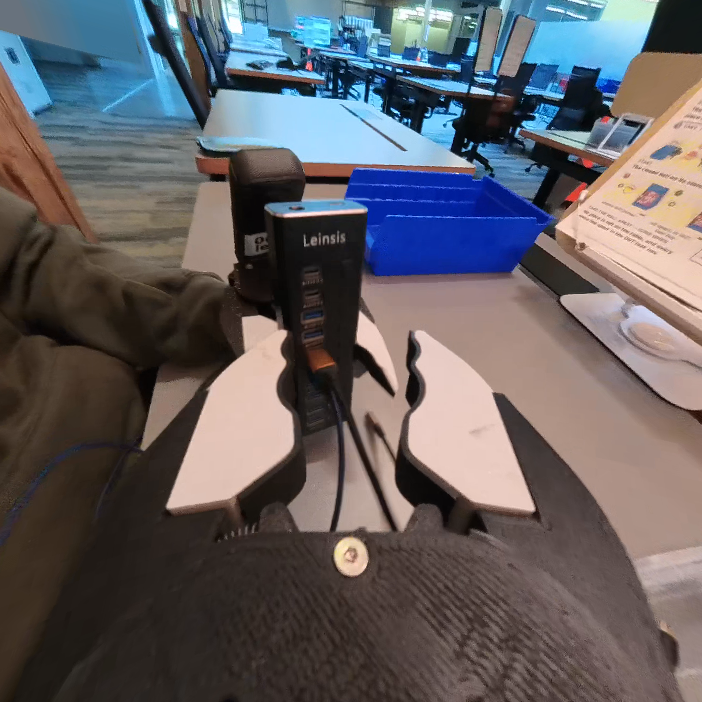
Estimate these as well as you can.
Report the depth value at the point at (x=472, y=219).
16.9 inches.
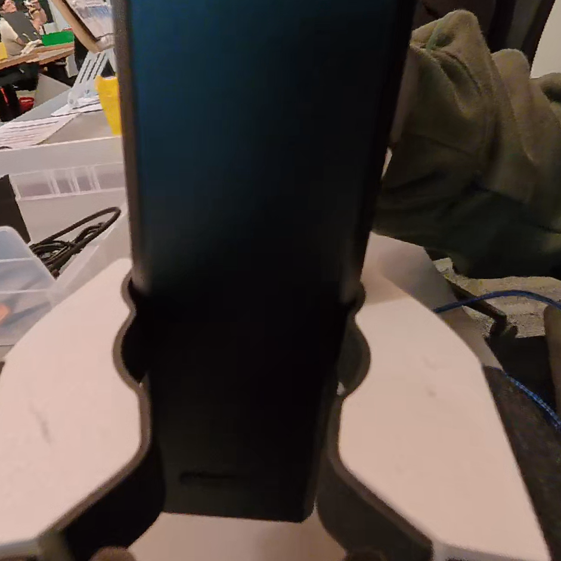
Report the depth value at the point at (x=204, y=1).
3.0 inches.
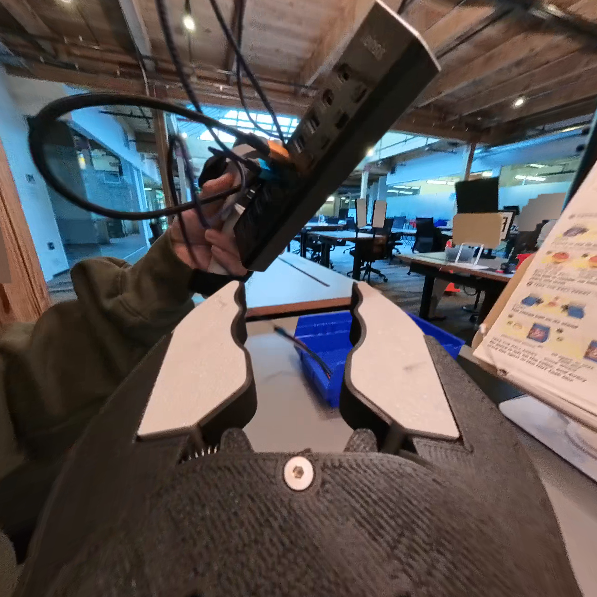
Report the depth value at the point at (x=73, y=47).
137.9 inches.
